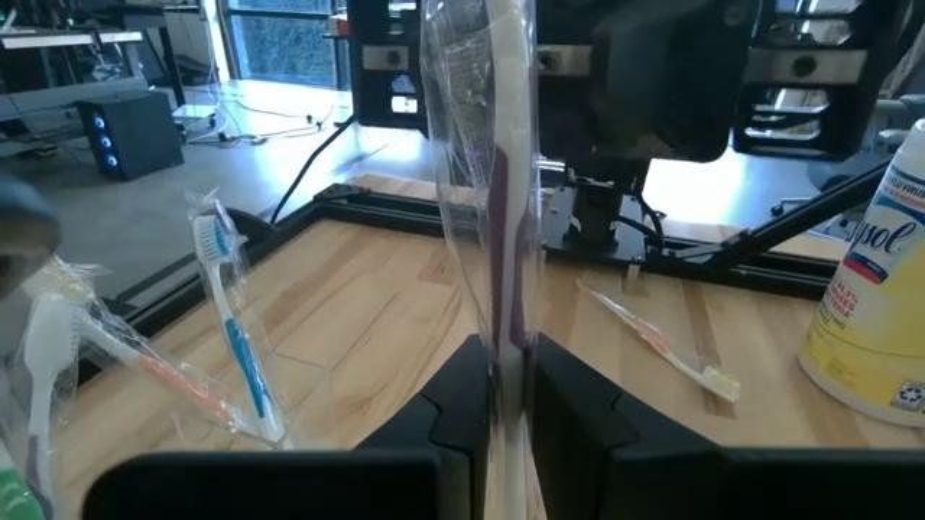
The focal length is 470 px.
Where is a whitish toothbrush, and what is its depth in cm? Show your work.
Location: (52, 340)
Endpoints: (28, 476), (59, 295)
Span in the image = √((59 - 28)² + (476 - 295)²) = 184 px
Real span ≈ 6.8 cm
Distance from the camera = focal length × real span / span in the image = 470 × 6.8 / 184 = 17.4 cm
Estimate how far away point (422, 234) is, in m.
0.615
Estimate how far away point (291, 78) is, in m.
4.927
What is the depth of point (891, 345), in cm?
33.7
